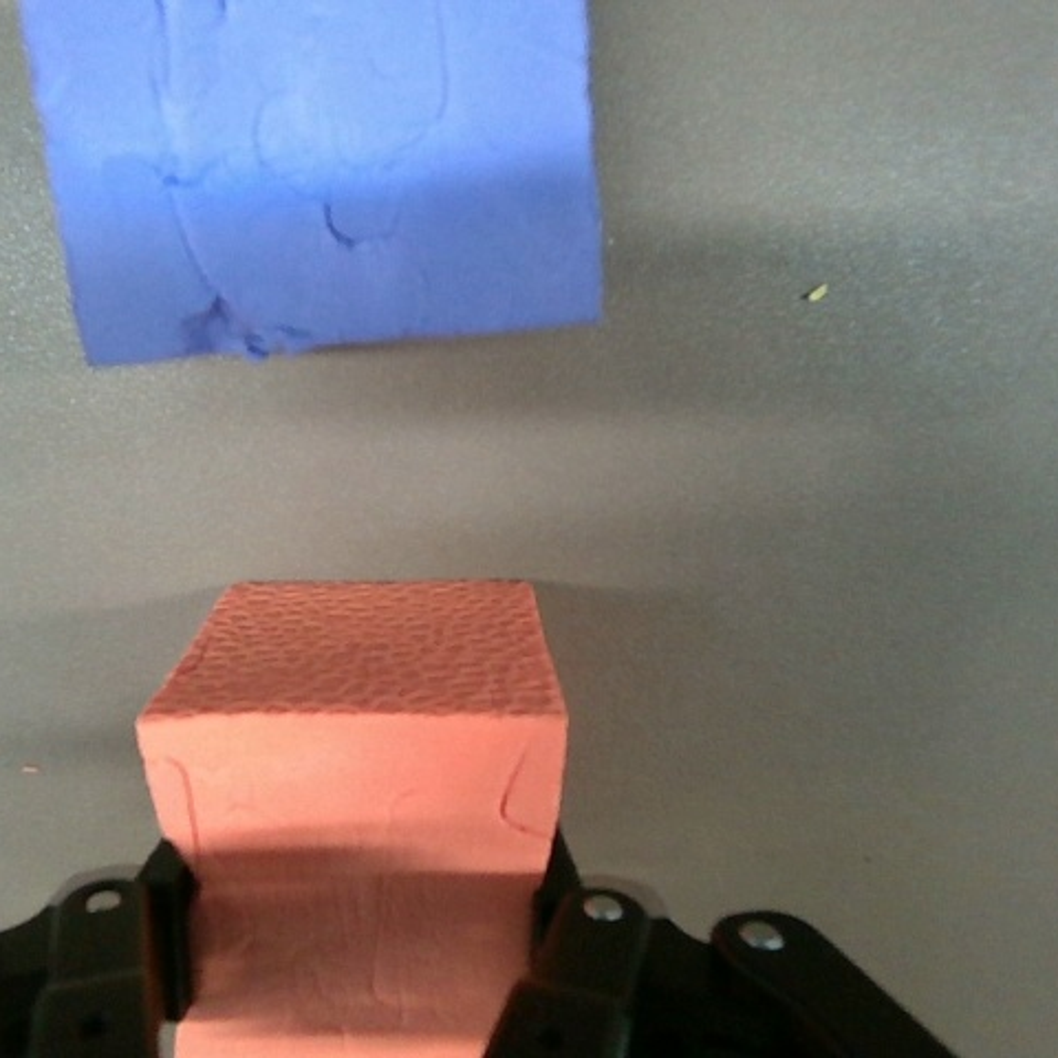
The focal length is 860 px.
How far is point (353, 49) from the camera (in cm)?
9.0
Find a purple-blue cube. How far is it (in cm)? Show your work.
Location: (320, 166)
Endpoints: (52, 183), (592, 158)
Size in the image = sqrt((592 - 52)**2 + (183 - 158)**2) = 541 px
Actual size ~ 5.9 cm
Depth = focal length * actual size / size in the image = 860 * 5.9 / 541 = 9.4 cm
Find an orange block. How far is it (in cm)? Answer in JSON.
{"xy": [353, 728], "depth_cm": 12.1}
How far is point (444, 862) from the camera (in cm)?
12.7
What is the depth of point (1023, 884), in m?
0.190
